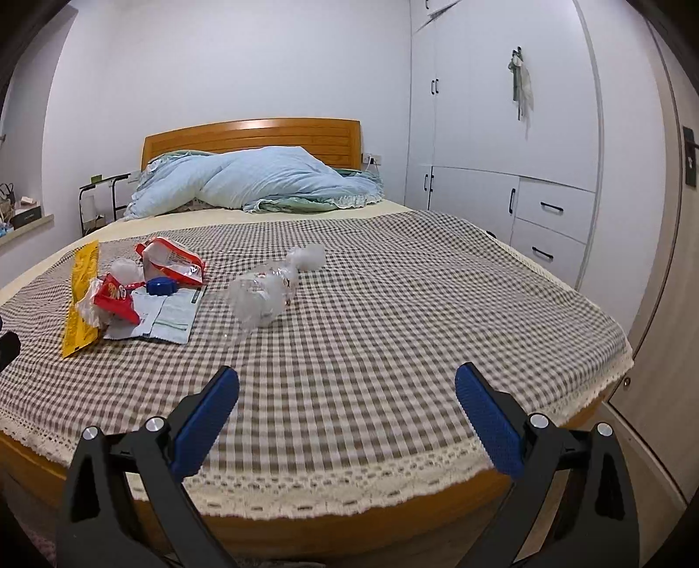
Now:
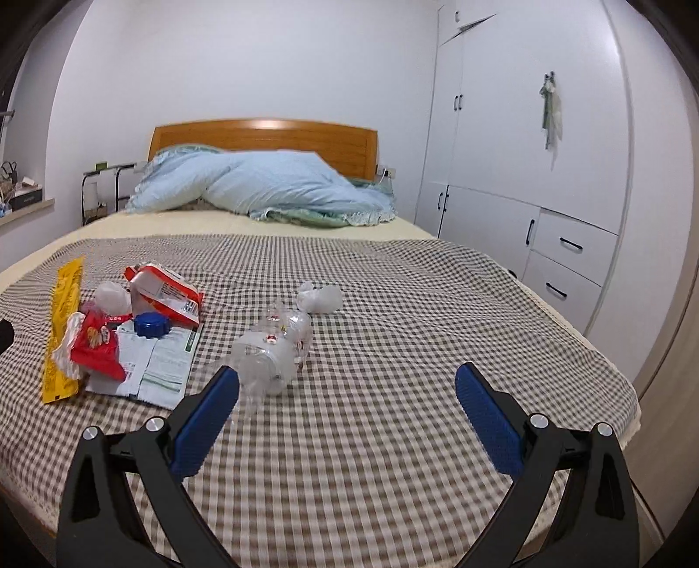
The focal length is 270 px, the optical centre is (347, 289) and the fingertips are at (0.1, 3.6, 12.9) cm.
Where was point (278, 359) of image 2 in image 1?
[269, 296]
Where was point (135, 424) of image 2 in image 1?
[147, 355]
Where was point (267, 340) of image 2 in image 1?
[258, 275]
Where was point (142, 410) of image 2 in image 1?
[153, 346]
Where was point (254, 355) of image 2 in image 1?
[248, 292]
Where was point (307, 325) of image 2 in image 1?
[295, 278]
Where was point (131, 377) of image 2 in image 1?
[145, 322]
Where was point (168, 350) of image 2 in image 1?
[176, 303]
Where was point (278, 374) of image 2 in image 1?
[269, 313]
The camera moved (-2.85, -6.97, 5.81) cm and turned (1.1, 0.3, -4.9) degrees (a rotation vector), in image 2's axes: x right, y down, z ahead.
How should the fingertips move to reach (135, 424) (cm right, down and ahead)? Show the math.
Same point in image 1: (147, 355)
Lens distortion: too large to triangulate
Depth by eye ≈ 17.1 cm
Right of the camera ≈ -20.1 cm
Down from the camera ≈ 12.8 cm
From the fingertips = (right, down, depth) - fingertips = (-20.1, 12.8, 17.1) - (0.1, 3.6, 12.9) = (-20.2, 9.2, 4.2) cm
Between the fingers? no
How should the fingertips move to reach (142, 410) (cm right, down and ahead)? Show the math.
Same point in image 1: (153, 346)
Lens distortion: too large to triangulate
Depth by eye ≈ 19.1 cm
Right of the camera ≈ -20.5 cm
Down from the camera ≈ 12.1 cm
From the fingertips = (right, down, depth) - fingertips = (-20.5, 12.1, 19.1) - (0.1, 3.6, 12.9) = (-20.6, 8.5, 6.2) cm
Between the fingers? no
